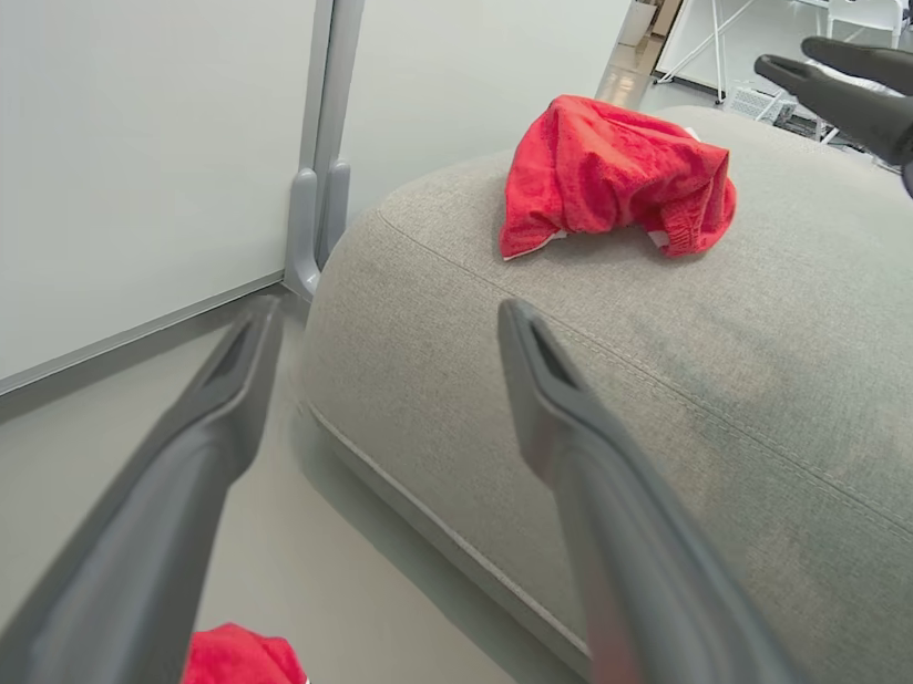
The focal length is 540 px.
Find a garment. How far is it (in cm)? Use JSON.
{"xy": [612, 167], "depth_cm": 37.2}
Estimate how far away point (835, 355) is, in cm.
35.7
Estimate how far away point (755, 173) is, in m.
0.65
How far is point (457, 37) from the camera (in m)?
0.87
